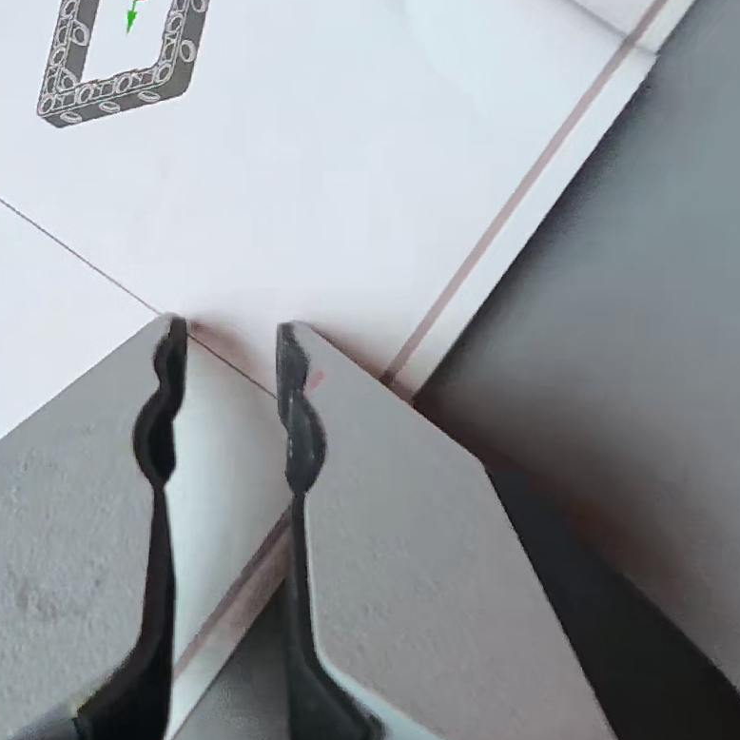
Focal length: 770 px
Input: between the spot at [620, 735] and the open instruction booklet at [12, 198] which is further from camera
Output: open instruction booklet at [12, 198]
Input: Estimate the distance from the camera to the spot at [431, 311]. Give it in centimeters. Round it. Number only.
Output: 16
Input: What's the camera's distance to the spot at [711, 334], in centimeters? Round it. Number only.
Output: 17
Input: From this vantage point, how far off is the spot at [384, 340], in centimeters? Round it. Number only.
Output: 16
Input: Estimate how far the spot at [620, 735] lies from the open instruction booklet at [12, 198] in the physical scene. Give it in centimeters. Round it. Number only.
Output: 14
